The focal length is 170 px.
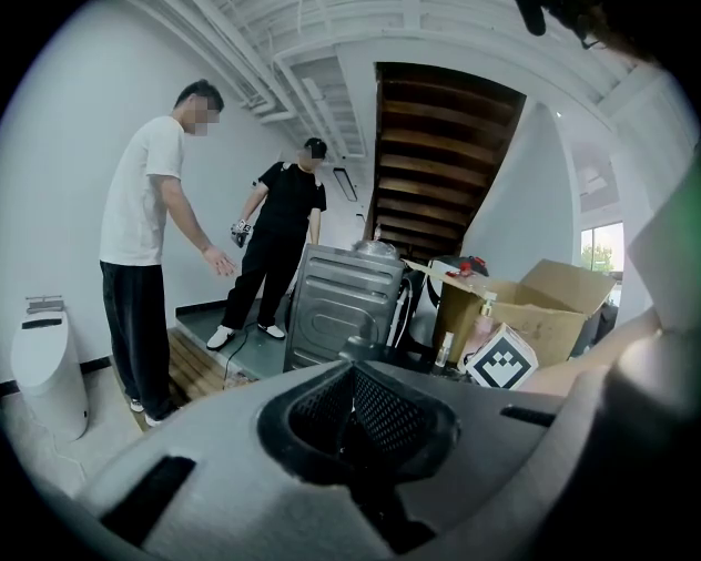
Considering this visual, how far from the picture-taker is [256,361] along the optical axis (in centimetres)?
102.2

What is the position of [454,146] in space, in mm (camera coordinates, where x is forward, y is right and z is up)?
(1208, 1004, 1294)

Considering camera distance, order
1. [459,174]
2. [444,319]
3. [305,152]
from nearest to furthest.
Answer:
[444,319] → [305,152] → [459,174]

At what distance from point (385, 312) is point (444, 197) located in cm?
171.2

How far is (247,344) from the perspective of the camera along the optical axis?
3.869 ft

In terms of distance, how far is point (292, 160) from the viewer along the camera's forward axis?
214.3 centimetres

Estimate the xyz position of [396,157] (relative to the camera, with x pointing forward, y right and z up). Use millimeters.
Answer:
(1544, 500, 1330)

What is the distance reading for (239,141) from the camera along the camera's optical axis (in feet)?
4.10

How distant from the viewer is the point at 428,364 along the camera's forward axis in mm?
463

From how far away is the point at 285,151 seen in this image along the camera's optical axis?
1940mm

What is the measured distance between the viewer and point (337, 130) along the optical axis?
1.60m

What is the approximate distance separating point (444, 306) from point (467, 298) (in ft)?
0.96

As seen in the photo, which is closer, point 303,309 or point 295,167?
point 303,309

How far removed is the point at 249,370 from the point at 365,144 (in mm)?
2644

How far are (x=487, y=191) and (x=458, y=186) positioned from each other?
1.069 feet

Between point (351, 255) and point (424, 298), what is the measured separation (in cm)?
106.5

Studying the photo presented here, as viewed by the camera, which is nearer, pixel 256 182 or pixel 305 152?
pixel 305 152

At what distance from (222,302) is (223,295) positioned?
78mm

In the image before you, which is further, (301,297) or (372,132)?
(372,132)

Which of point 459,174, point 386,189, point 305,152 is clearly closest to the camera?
point 305,152

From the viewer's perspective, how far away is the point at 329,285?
0.81 meters

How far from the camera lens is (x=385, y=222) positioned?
2.30 metres

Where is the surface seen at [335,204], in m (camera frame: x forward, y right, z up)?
(3.852, -0.363, 1.851)
